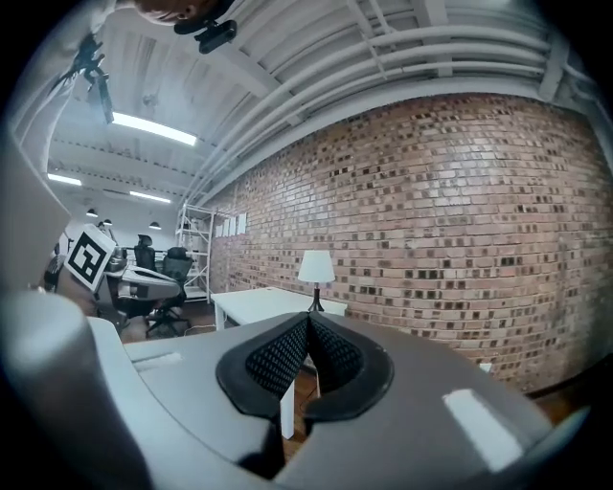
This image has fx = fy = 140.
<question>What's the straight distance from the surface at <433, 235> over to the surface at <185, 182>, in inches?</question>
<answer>206 in.</answer>
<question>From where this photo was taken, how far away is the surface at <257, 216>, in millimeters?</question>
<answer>1725 mm.</answer>
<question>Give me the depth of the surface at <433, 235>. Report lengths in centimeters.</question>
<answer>70 cm.</answer>
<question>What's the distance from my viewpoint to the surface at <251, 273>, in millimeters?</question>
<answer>1678 mm.</answer>
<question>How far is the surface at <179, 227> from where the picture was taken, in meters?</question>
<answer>2.69 m.</answer>
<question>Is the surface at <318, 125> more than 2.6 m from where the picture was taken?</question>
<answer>No.</answer>
